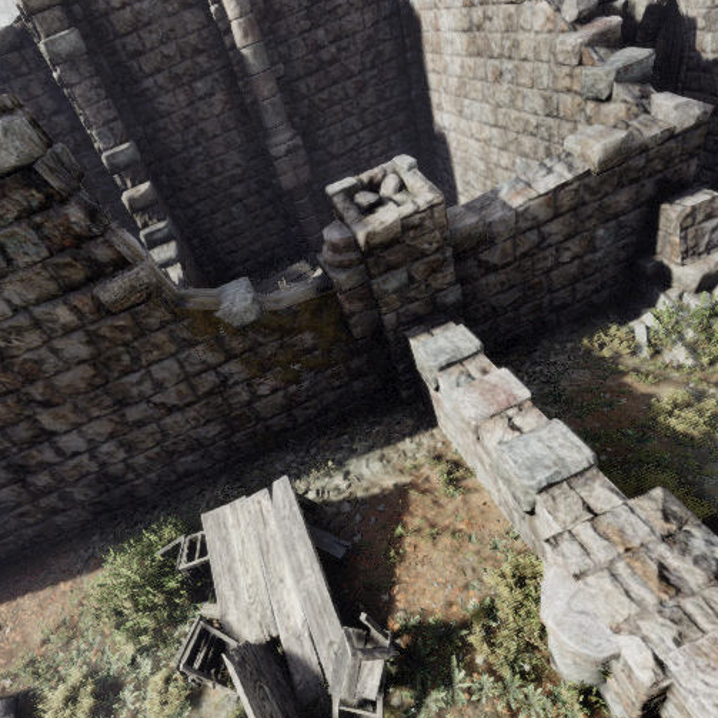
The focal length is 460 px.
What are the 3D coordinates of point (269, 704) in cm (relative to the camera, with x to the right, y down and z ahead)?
(-94, 364, 460)

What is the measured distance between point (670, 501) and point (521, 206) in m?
4.83

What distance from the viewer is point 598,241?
8.17 m

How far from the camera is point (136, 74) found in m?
12.5

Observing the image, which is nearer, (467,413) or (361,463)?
(467,413)

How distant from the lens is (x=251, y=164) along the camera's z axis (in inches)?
570

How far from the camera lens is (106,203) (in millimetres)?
13756

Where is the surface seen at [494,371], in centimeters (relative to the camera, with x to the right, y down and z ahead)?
(178, 18, 603)

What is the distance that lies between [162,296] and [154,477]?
350 centimetres

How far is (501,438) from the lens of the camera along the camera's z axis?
5.29 metres

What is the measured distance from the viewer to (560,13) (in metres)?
8.56

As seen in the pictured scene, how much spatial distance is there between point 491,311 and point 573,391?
1.94m

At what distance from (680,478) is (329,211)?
13166mm

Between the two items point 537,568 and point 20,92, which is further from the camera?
point 20,92

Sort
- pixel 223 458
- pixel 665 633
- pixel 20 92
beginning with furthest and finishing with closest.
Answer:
1. pixel 20 92
2. pixel 223 458
3. pixel 665 633

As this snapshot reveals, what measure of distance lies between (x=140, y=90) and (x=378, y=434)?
37.9 feet

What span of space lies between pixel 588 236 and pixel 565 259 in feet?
1.64

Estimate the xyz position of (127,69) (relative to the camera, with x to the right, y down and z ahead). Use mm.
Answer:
(-6080, -7573, 12342)

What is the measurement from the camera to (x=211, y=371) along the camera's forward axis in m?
7.17

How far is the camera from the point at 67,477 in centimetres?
735

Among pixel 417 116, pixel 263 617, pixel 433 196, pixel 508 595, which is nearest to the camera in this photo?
pixel 508 595

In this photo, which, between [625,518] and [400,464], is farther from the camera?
[400,464]

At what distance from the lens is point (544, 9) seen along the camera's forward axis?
875 cm
